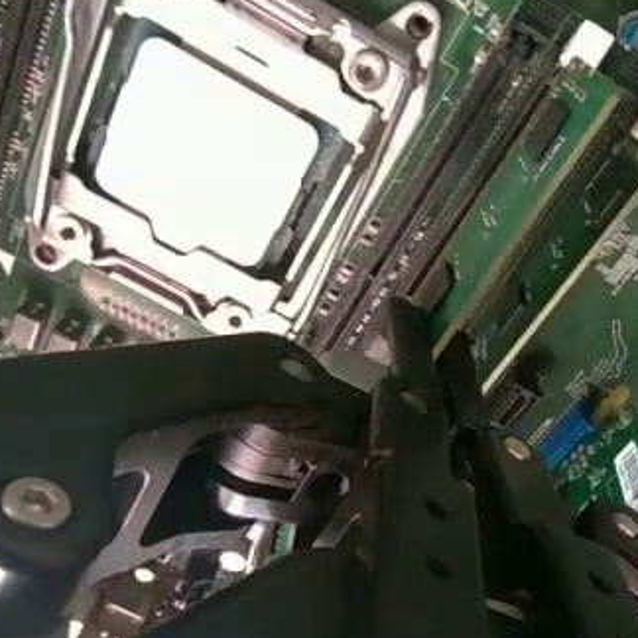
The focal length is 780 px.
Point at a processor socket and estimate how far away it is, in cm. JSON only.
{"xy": [243, 117], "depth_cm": 17.0}
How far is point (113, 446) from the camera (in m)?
0.09
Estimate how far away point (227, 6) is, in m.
0.16
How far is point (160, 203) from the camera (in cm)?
18.4
